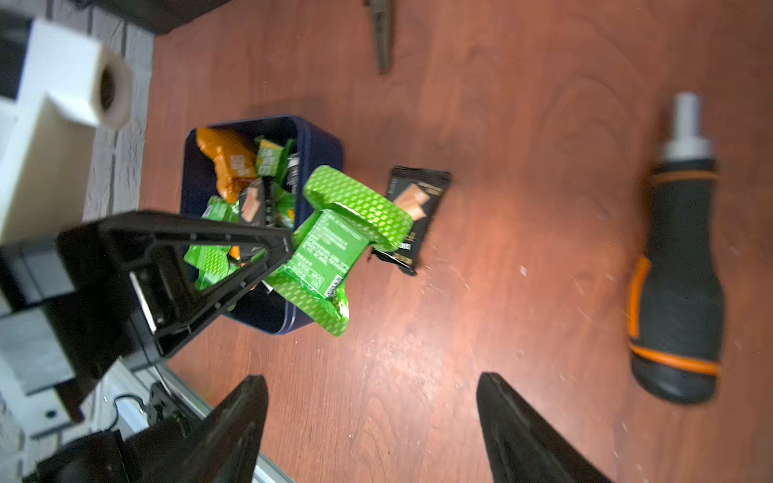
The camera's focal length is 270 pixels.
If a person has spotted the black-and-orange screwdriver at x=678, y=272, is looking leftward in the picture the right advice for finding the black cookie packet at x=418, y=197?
yes
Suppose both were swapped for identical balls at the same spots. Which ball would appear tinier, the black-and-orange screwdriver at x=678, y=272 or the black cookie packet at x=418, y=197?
the black cookie packet
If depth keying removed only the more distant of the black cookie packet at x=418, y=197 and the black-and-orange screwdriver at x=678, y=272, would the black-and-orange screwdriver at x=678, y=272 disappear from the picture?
no
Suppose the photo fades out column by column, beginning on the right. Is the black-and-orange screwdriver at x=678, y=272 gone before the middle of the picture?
yes
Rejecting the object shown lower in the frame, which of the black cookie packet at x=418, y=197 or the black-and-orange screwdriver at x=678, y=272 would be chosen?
the black cookie packet
